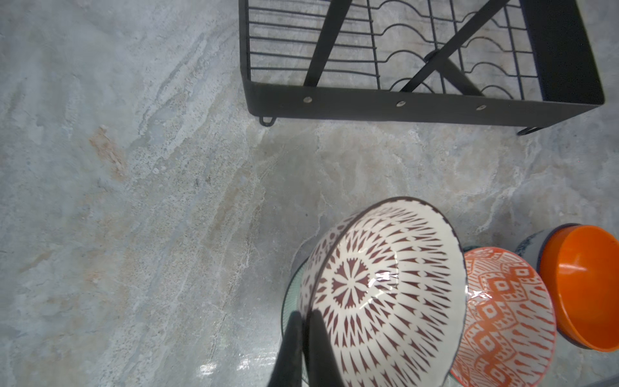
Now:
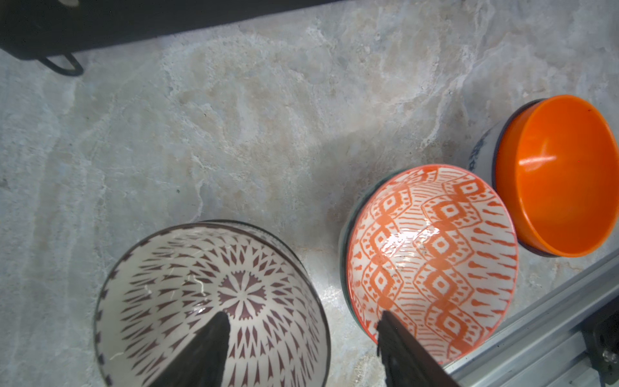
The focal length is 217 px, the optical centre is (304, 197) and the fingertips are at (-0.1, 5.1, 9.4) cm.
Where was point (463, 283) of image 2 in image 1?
[507, 346]
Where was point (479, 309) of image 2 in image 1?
[521, 367]
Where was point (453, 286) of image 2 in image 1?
[498, 346]
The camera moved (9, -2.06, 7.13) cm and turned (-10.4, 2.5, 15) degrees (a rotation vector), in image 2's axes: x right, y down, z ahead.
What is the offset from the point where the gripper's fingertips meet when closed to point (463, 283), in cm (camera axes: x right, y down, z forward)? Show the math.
Match in image 1: (507, 346)
Lens distortion: small, but non-square pixels can throw off triangulation
Depth by eye ≈ 16.4 cm
Right of the camera ≈ 12.1 cm
Down from the camera ≈ 6.0 cm
From the fingertips = (right, down, depth) - fingertips = (12.1, 6.0, 16.4) - (-0.1, 5.1, 9.4) = (12.2, 0.9, 7.0) cm
Would closing now pinch that exact spot? no
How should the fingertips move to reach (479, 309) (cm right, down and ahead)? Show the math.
Match in image 1: (521, 367)
Lens distortion: small, but non-square pixels can throw off triangulation
Depth by eye ≈ 15.0 cm
Right of the camera ≈ 12.1 cm
Down from the camera ≈ 7.2 cm
From the fingertips = (right, down, depth) - fingertips = (12.1, 7.2, 15.0) - (-0.1, 5.1, 9.4) = (12.2, 2.1, 5.6) cm
Would closing now pinch that exact spot? no
